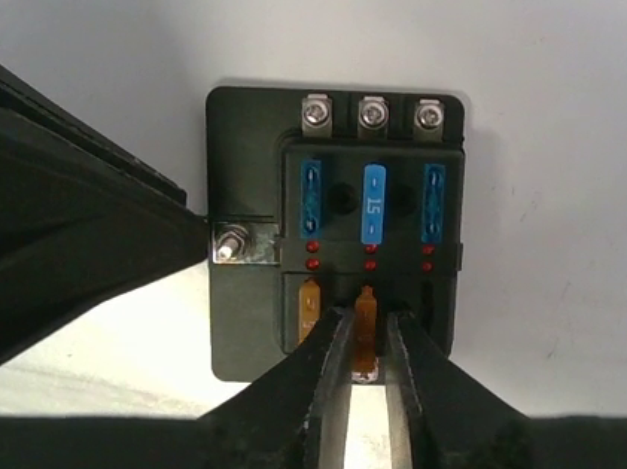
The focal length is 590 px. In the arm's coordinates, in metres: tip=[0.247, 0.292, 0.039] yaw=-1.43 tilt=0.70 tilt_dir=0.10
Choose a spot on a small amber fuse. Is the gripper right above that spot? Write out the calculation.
Small amber fuse: pixel (367, 307)
Going straight down, the gripper lands at: (357, 320)
Gap right in the picture ≈ 0.003 m
Gap up in the picture ≈ 0.004 m
Picture right, in the arm's axes = (cos(yaw), sin(yaw)) = (cos(-1.43), sin(-1.43)) = (0.140, -0.990)
Picture up, in the arm's axes = (-sin(yaw), cos(yaw)) = (0.990, 0.140)
Move = gap right · picture right + gap up · picture up = 0.003 · (0.140, -0.990) + 0.004 · (0.990, 0.140) = (0.004, -0.002) m
New position = tip + move = (0.247, 0.292) + (0.004, -0.002) = (0.251, 0.290) m
Length of the move = √(0.004² + (-0.002)²) = 0.004 m
Lined up (within 0.02 m)? 0.004 < 0.02, so yes
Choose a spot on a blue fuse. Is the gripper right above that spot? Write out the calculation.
Blue fuse: pixel (373, 179)
Going straight down, the gripper lands at: (357, 320)
Gap right in the picture ≈ 0.004 m
Gap up in the picture ≈ 0.036 m
Picture right, in the arm's axes = (cos(yaw), sin(yaw)) = (cos(-1.43), sin(-1.43)) = (0.140, -0.990)
Picture up, in the arm's axes = (-sin(yaw), cos(yaw)) = (0.990, 0.140)
Move = gap right · picture right + gap up · picture up = 0.004 · (0.140, -0.990) + 0.036 · (0.990, 0.140) = (0.036, 0.001) m
New position = tip + move = (0.247, 0.292) + (0.036, 0.001) = (0.283, 0.293) m
Length of the move = √(0.036² + 0.001²) = 0.036 m
Lined up (within 0.02 m)? 0.036 ≥ 0.02, so no
